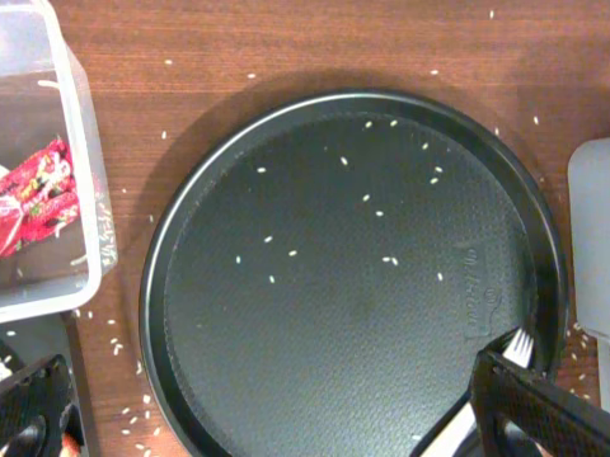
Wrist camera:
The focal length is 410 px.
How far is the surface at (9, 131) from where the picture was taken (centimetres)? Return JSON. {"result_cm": 30.2}
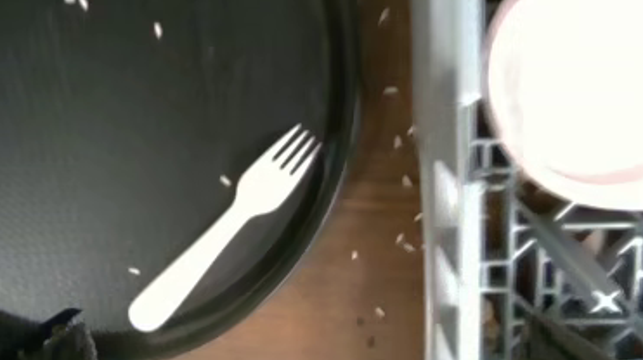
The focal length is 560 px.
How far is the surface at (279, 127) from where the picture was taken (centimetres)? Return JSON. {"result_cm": 30.9}
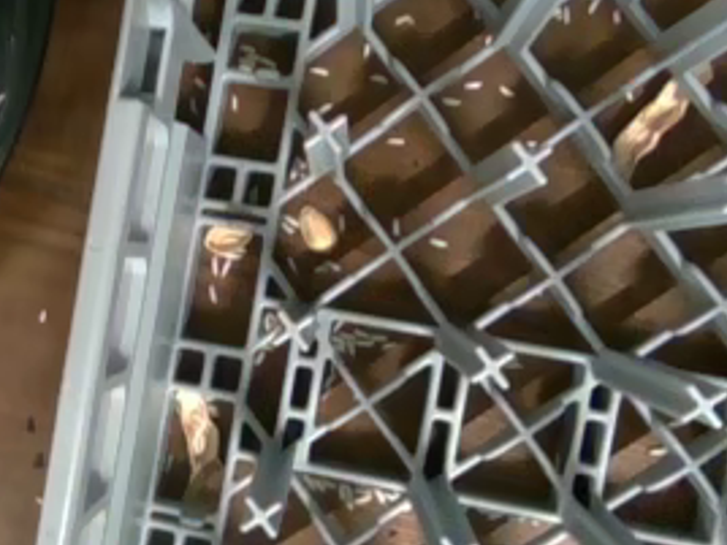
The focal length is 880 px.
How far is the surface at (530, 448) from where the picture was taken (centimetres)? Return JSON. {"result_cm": 31.7}
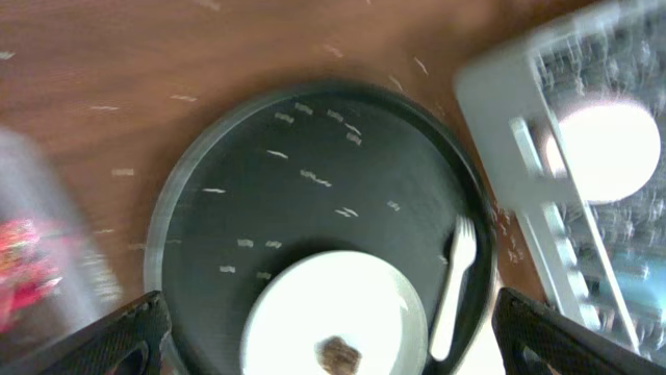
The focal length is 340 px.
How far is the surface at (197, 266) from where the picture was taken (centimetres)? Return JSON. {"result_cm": 31.5}
